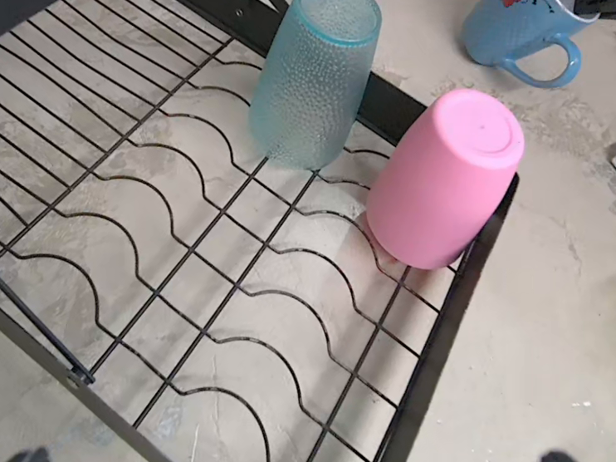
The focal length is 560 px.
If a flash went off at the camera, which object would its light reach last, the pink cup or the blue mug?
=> the blue mug
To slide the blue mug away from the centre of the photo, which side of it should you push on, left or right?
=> left
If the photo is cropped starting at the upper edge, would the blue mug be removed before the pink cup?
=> yes
